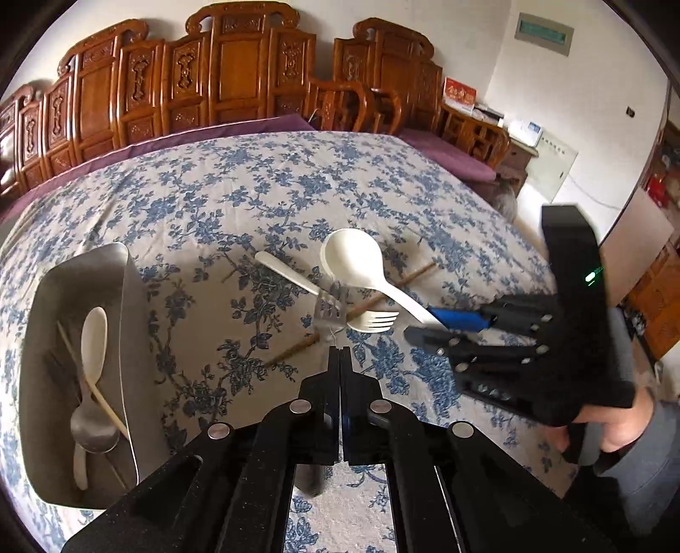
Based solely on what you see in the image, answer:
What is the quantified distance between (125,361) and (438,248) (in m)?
0.34

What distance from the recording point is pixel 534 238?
1400mm

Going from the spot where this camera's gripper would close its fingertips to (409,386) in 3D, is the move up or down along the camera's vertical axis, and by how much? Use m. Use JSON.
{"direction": "down", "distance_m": 0.042}

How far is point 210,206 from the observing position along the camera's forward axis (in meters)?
0.30

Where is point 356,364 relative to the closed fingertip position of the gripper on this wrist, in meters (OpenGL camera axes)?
(0.014, -0.024, -0.070)

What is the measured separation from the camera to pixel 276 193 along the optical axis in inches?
13.49

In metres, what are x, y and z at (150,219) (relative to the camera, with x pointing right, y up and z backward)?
(-0.249, 0.092, -0.270)

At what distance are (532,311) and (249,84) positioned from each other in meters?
1.28

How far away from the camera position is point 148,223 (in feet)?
0.88

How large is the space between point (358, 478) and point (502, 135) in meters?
1.42

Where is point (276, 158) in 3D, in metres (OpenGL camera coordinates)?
(-0.116, 0.240, -0.426)

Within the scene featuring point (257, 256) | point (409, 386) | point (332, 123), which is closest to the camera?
point (409, 386)

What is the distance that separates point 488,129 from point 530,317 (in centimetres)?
136.0

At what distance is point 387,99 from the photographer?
0.73 meters

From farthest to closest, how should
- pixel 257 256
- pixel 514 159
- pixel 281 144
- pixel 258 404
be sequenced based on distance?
1. pixel 514 159
2. pixel 281 144
3. pixel 257 256
4. pixel 258 404

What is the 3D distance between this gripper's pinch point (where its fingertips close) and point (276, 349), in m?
0.08

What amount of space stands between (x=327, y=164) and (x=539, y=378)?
44.6 cm

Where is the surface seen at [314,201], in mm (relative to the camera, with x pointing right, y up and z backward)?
(-34, 119, -342)

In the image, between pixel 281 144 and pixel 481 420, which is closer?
pixel 481 420

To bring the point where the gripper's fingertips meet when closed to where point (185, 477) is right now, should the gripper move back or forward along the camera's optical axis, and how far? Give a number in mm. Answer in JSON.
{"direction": "back", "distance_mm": 86}

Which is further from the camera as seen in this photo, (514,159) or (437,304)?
(514,159)

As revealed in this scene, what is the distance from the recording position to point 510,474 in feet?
0.14

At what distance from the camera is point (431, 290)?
0.27m

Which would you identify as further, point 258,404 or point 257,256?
point 257,256

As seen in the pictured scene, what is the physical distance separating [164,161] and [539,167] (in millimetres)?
1954

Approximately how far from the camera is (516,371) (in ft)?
0.38

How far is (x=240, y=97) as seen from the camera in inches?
34.23
